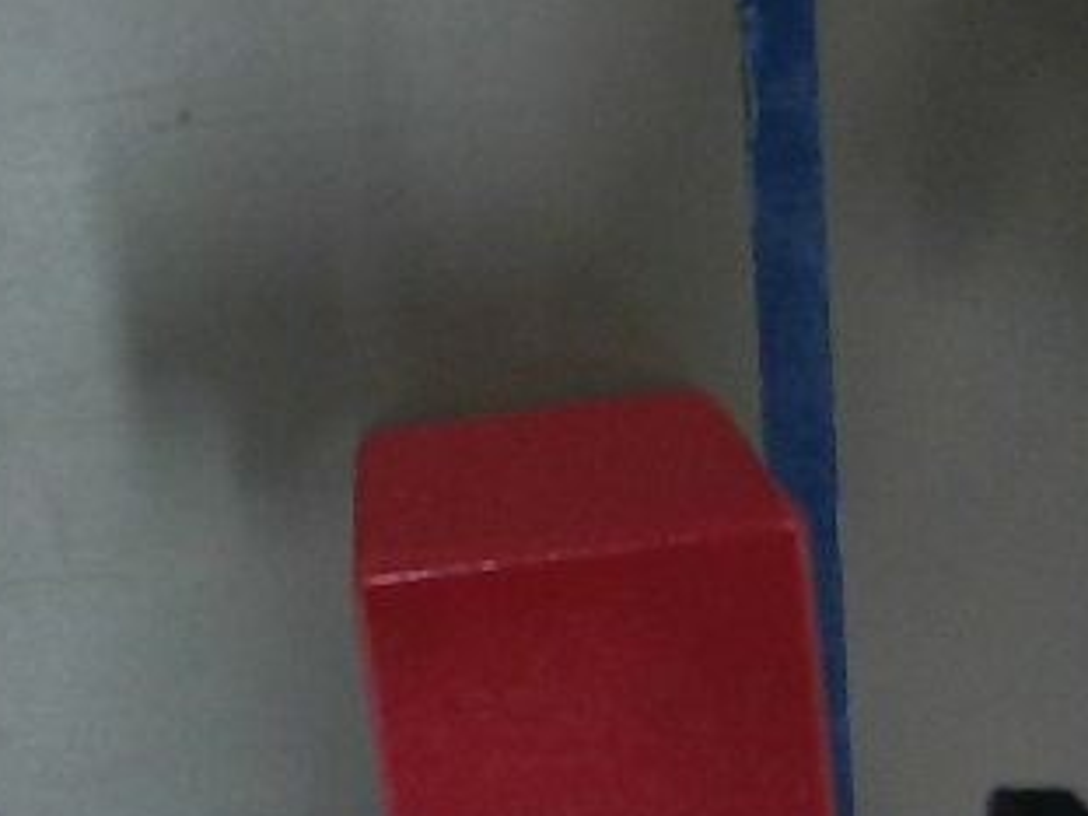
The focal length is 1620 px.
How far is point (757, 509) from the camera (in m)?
0.16
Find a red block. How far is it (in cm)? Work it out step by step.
Location: (589, 614)
Edge pixels: (375, 700), (813, 647)
Span in the image = sqrt((813 - 375)^2 + (700 - 647)^2) = 441 px
Actual span ≈ 4.4 cm
Distance = focal length * actual span / span in the image = 1620 * 4.4 / 441 = 16.2 cm
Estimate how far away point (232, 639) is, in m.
0.21
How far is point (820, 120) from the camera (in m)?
0.20
